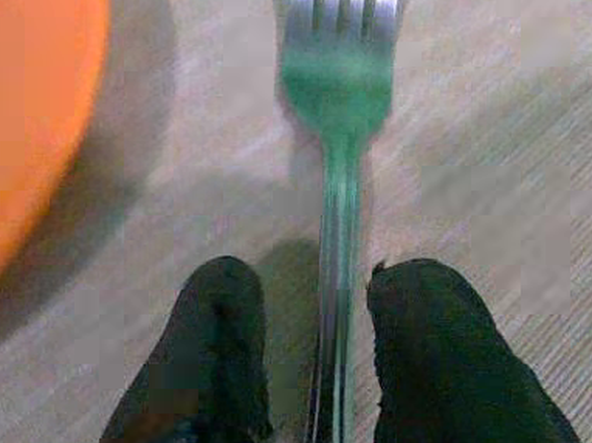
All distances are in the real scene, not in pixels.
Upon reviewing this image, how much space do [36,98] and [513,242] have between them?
0.329 ft

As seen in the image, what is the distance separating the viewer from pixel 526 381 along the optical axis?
0.070m

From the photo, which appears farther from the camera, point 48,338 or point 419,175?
point 419,175

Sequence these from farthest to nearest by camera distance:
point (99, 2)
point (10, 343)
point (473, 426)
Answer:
1. point (99, 2)
2. point (10, 343)
3. point (473, 426)

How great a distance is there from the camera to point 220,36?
0.452 ft

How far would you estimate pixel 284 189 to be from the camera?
0.415 feet

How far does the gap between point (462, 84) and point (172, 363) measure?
9.9 centimetres

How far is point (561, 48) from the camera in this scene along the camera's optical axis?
0.500ft

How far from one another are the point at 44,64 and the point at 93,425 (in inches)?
2.81

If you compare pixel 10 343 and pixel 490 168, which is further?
pixel 490 168

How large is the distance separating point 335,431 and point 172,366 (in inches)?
1.71

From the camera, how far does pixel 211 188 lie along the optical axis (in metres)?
0.124

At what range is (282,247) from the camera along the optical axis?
122 millimetres

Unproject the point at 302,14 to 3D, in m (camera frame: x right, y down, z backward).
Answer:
(0.001, -0.046, -0.141)

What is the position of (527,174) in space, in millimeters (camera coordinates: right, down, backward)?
(50, -10, -137)

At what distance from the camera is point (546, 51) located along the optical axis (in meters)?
0.151

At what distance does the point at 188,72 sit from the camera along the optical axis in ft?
0.438
